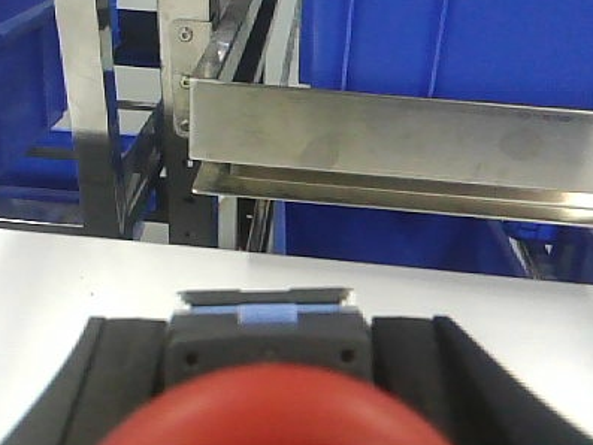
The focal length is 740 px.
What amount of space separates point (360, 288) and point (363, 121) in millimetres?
160

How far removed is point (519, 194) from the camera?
0.603 metres

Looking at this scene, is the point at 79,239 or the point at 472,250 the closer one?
the point at 79,239

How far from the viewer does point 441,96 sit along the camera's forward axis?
56.7 centimetres

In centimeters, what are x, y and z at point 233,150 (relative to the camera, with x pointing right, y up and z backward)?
(-5.0, 5.8, -58.7)

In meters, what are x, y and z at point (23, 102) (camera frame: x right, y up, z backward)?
(-0.325, 0.143, -0.861)

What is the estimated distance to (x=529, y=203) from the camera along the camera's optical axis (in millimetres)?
603

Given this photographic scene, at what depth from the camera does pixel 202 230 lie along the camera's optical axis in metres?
0.815

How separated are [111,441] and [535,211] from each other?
56.2 cm

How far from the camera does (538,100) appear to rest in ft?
1.860

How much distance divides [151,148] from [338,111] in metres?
0.408

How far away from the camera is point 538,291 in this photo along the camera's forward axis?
670 mm

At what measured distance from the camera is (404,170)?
1.924ft

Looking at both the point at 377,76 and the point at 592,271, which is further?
the point at 592,271

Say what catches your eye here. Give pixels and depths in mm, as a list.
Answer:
- steel shelf lip (463, 147): 574 mm

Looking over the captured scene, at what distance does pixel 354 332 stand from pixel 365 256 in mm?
1119

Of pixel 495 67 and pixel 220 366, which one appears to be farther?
pixel 495 67

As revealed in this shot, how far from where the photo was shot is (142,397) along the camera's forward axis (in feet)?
0.330
